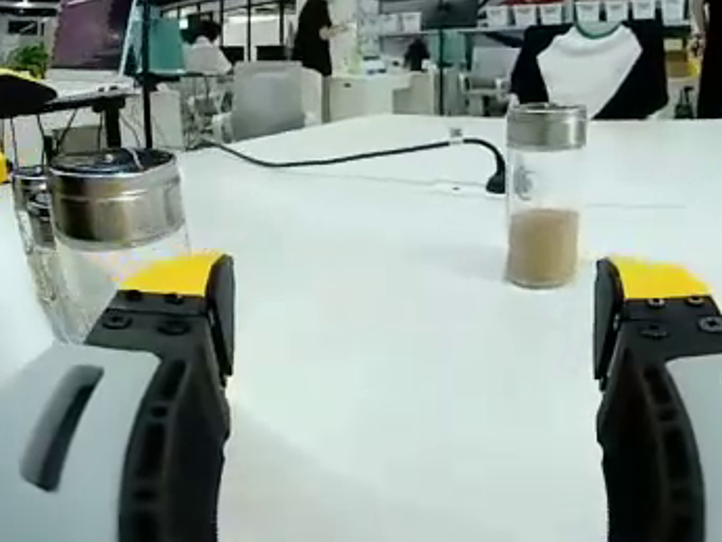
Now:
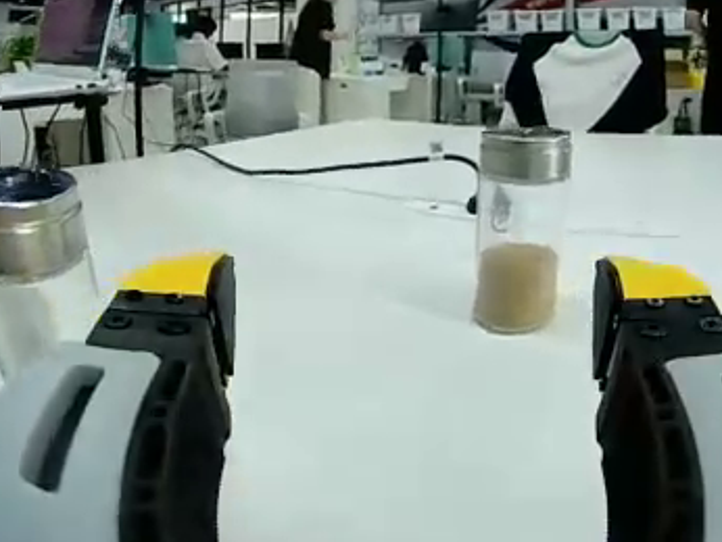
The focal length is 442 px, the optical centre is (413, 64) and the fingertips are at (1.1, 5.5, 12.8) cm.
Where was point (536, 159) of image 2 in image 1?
[556, 128]
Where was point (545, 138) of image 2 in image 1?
[563, 110]
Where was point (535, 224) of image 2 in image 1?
[557, 190]
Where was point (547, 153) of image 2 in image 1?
[566, 122]
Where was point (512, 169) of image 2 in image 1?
[535, 138]
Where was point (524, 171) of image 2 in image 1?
[546, 139]
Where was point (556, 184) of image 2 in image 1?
[575, 151]
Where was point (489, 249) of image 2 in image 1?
[516, 214]
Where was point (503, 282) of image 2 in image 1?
[530, 244]
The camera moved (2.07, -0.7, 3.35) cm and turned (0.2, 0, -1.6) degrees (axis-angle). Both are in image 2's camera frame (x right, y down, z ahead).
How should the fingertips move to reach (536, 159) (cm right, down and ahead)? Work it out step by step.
Match in image 1: (556, 128)
Lens distortion: small
Without the rotation = (556, 128) rotated by (-0.2, 0, 1.6) degrees = (554, 134)
Disparity in y = 134 − 159 = -25 px
Pixels from centre = 134 − 64 = 70 px
Depth = (focal length × move down − pixels from centre × move ahead) ÷ disparity = (442 × (-0.7) − 70 × 3.35) ÷ (-25) = (-309.4 − 234.5) ÷ (-25) = -543.9 ÷ (-25) = 21.8 cm
Right of the camera ≈ 6.3 cm
Down from the camera ≈ 4.9 cm
Offset = (right, down, depth) − fingertips = (6.3, 4.9, 21.8) − (1.1, 5.5, 12.8) = (5.2, -0.6, 9.0) cm
If I closed now, would that point be between the fingertips? no
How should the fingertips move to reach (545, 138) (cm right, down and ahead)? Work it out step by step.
Match in image 1: (563, 110)
Lens distortion: small
Without the rotation = (563, 110) rotated by (-0.2, 0, 1.6) degrees = (562, 116)
Disparity in y = 116 − 138 = -22 px
Pixels from centre = 116 − 64 = 52 px
Depth = (focal length × move down − pixels from centre × move ahead) ÷ disparity = (442 × (-0.7) − 52 × 3.35) ÷ (-22) = (-309.4 − 174.2) ÷ (-22) = -483.6 ÷ (-22) = 22.0 cm
Right of the camera ≈ 6.8 cm
Down from the camera ≈ 3.8 cm
Offset = (right, down, depth) − fingertips = (6.8, 3.8, 22.0) − (1.1, 5.5, 12.8) = (5.7, -1.7, 9.2) cm
If I closed now, would that point be between the fingertips? no
